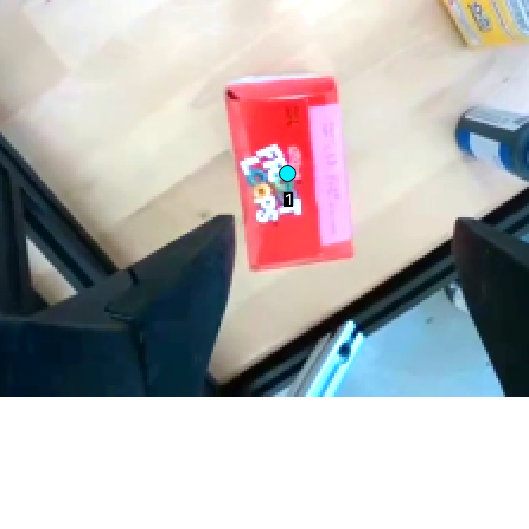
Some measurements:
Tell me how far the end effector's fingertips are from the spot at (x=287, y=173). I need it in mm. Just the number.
56
